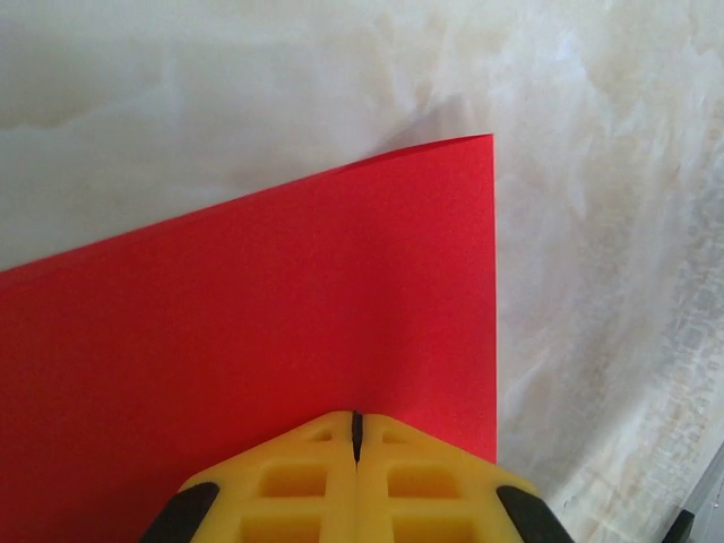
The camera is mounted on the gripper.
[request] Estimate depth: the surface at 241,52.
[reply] about 0.062 meters
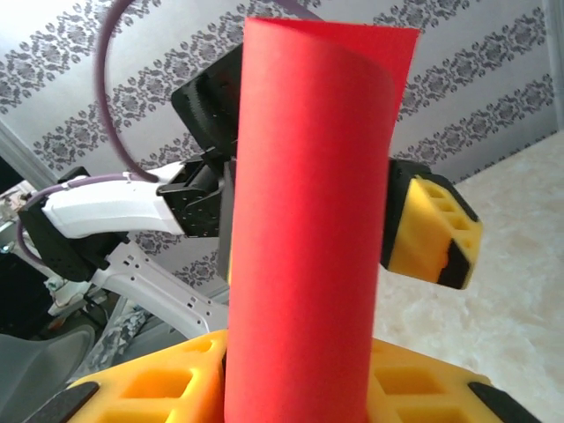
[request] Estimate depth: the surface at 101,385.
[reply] about 0.064 meters
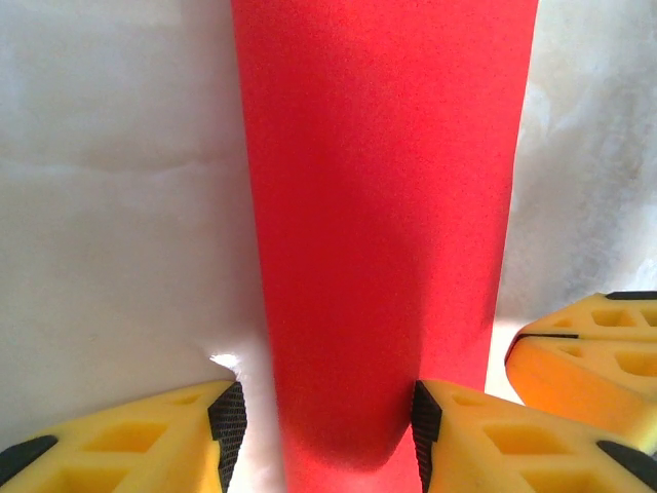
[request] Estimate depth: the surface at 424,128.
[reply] about 0.094 meters
